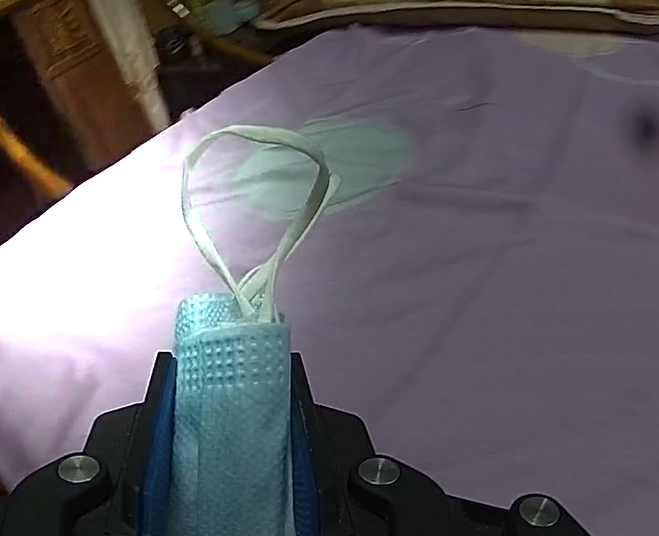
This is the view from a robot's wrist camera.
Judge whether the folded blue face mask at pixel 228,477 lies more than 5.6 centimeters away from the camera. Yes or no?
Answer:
yes
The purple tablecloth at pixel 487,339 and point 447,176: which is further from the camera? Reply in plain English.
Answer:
Seen from the camera, of the purple tablecloth at pixel 487,339 and point 447,176 the further one is point 447,176.
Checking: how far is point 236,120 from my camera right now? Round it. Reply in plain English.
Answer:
From the viewpoint of this photo, point 236,120 is 50 centimeters away.
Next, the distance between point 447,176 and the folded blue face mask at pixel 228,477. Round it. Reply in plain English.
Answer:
The straight-line distance between point 447,176 and the folded blue face mask at pixel 228,477 is 32 centimeters.
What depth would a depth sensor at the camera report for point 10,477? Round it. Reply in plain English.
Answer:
The distance between the lens and point 10,477 is 22 centimeters.
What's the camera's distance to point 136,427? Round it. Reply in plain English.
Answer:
The camera depth at point 136,427 is 9 centimeters.
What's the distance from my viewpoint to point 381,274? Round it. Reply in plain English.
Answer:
From the viewpoint of this photo, point 381,274 is 31 centimeters away.
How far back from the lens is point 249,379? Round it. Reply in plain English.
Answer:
Looking through the camera, point 249,379 is about 10 centimeters away.
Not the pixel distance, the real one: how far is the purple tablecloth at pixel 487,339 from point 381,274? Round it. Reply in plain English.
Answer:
The estimated distance from point 381,274 to the purple tablecloth at pixel 487,339 is 8 centimeters.
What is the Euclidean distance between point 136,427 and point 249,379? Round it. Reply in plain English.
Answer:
The distance from point 136,427 to point 249,379 is 2 centimeters.
